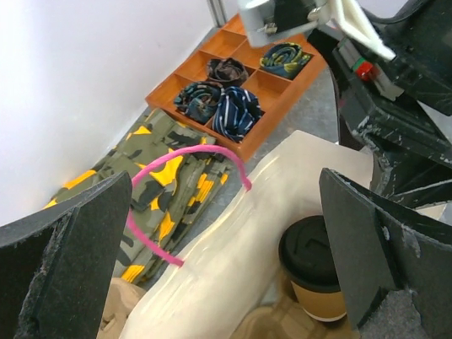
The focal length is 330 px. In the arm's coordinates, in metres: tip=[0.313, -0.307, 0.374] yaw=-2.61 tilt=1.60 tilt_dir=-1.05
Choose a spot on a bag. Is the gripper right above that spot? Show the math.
Bag: at (200, 300)
Where the gripper would land: (300, 327)
Offset right in the image ~ -0.070 m
Offset up in the image ~ -0.003 m
Image right, in the arm's axes = (cos(yaw), sin(yaw)) = (cos(-2.61), sin(-2.61)) = (-0.862, -0.507)
Image up, in the arm's axes = (-sin(yaw), cos(yaw)) = (0.507, -0.862)
Move = offset right * image right + offset up * image up = -0.070 * (-0.862, -0.507) + (-0.003) * (0.507, -0.862) = (0.059, 0.038) m
New position = tip + move = (0.313, -0.307) + (0.059, 0.038) = (0.372, -0.269) m
Length of the move = sqrt(0.059**2 + 0.038**2) = 0.070 m
Lined up (within 0.02 m)? 0.070 >= 0.02, so no
